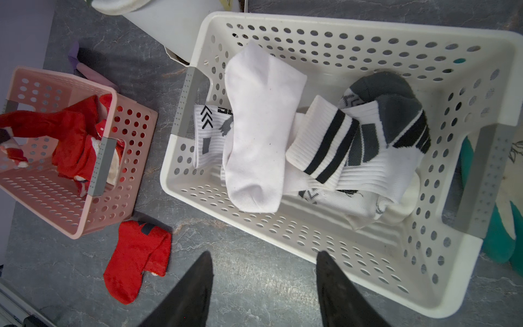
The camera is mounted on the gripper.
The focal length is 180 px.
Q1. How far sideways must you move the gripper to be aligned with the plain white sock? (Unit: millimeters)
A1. left by 5

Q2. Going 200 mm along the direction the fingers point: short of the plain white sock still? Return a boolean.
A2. False

